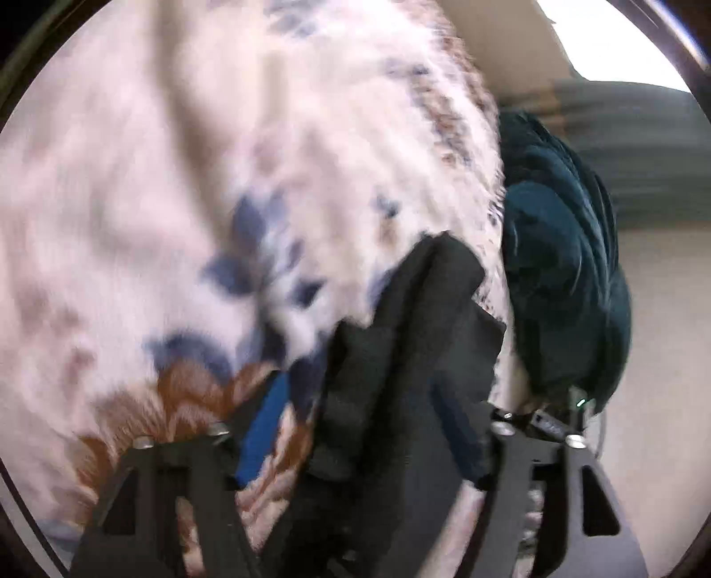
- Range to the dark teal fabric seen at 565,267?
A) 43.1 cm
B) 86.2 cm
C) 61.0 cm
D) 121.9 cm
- A)
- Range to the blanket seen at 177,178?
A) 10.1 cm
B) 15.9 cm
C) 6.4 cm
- A)
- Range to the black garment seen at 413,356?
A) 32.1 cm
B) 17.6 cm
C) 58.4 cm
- B)
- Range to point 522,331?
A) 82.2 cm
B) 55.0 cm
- B)
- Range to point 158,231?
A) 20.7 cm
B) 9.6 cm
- B)
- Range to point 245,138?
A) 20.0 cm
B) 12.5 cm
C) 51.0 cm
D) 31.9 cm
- B)
